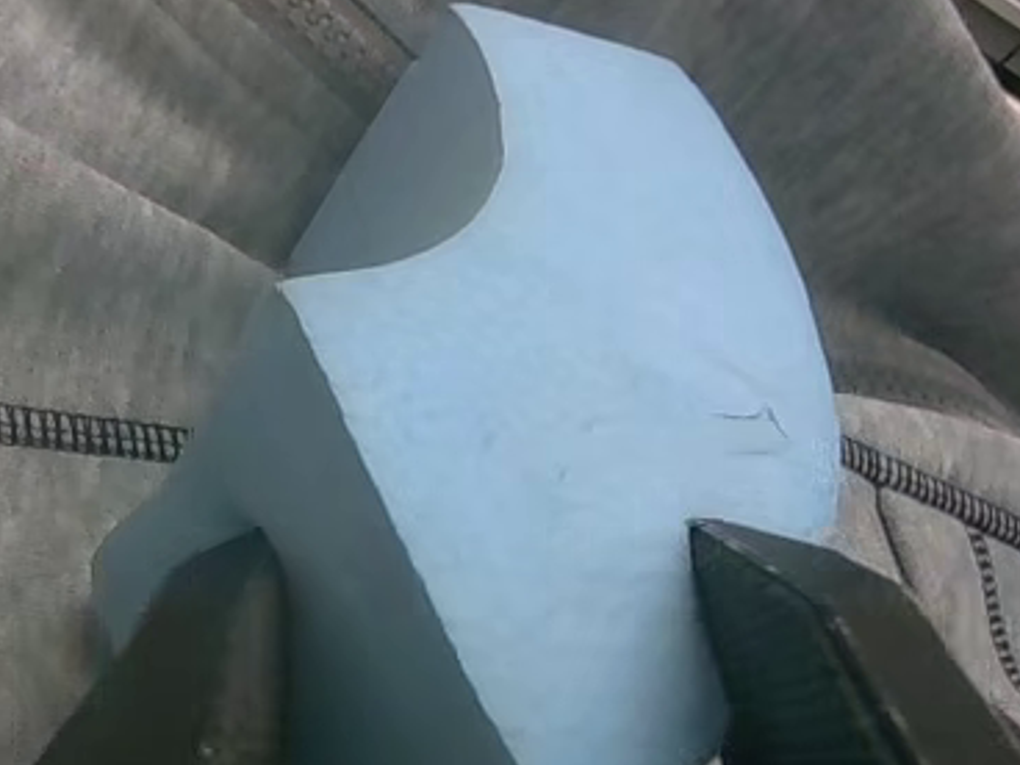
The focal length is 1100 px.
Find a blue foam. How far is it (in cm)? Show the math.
Location: (475, 433)
Opposite edges: (236, 365), (711, 668)
Size in the image = √((711 - 236)² + (668 - 365)²) = 563 px
Physical size ≈ 4.7 cm
Distance from the camera = focal length × physical size / size in the image = 1100 × 4.7 / 563 = 9.2 cm
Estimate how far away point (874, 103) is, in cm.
18.1
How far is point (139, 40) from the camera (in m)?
0.153
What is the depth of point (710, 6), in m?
0.172
